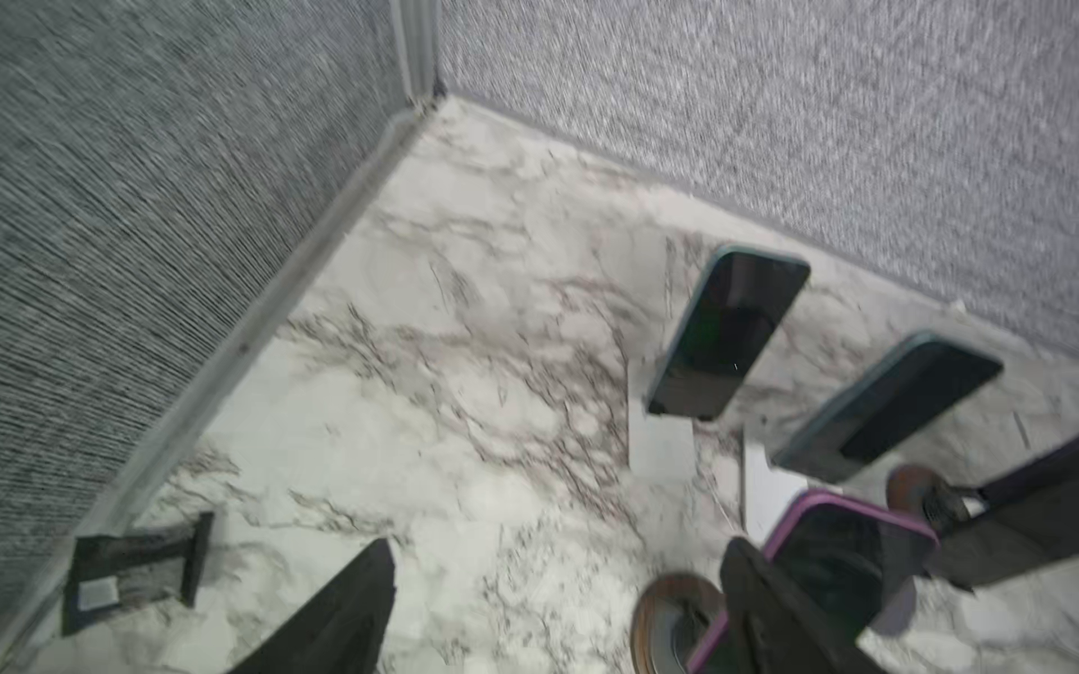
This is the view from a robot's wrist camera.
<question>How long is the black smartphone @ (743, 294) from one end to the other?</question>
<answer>14.0 centimeters</answer>
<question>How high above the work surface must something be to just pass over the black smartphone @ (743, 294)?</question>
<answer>16.9 centimeters</answer>
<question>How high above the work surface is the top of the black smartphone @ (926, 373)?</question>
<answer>17.2 centimeters</answer>
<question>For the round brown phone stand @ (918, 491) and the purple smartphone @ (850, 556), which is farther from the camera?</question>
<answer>the round brown phone stand</answer>
